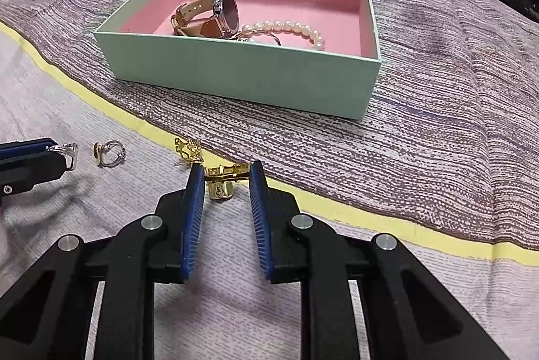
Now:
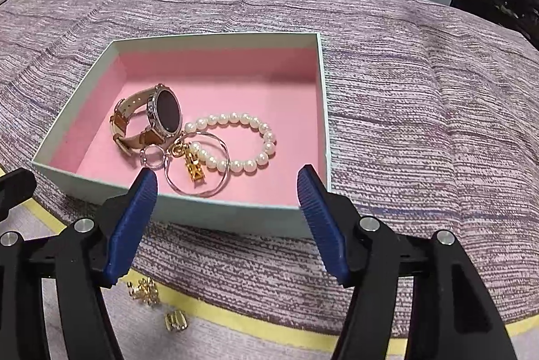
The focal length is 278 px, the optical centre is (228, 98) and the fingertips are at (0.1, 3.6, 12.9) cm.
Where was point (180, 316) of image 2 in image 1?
[225, 186]
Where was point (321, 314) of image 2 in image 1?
[367, 191]
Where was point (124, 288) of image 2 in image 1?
[166, 155]
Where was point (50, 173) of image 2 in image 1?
[112, 42]
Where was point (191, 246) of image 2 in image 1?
[242, 117]
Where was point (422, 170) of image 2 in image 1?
[451, 89]
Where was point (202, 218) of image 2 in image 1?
[257, 83]
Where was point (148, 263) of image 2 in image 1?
[196, 131]
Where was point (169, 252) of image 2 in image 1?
[220, 122]
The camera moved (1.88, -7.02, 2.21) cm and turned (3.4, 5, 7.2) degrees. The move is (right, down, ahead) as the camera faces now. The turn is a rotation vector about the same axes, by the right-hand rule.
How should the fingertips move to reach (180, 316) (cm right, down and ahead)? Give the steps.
Match in image 1: (225, 186)
Lens distortion: too large to triangulate
Depth by eye: about 12.1 cm
Right of the camera: about -2.8 cm
Down from the camera: about 12.5 cm
From the fingertips = (right, down, depth) - fingertips = (-2.8, 12.5, 12.1) - (0.1, 3.6, 12.9) = (-2.9, 8.9, -0.8) cm
If I closed now, would that point be between the fingertips? no
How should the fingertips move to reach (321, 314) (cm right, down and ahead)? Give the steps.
Match in image 1: (367, 191)
Lens distortion: too large to triangulate
Depth by eye: about 11.2 cm
Right of the camera: about 5.1 cm
Down from the camera: about 11.9 cm
From the fingertips = (right, down, depth) - fingertips = (5.1, 11.9, 11.2) - (0.1, 3.6, 12.9) = (5.0, 8.3, -1.7) cm
If I closed now, would that point be between the fingertips? no
